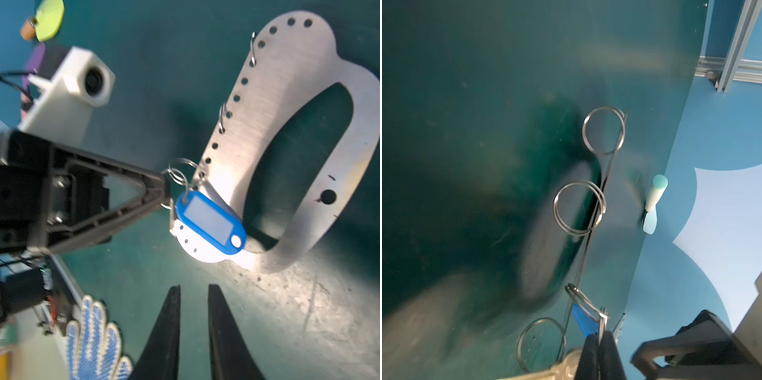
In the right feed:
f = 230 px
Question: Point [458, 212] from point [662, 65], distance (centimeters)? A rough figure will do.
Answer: 27 cm

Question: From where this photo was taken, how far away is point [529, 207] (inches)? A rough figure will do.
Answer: 4 in

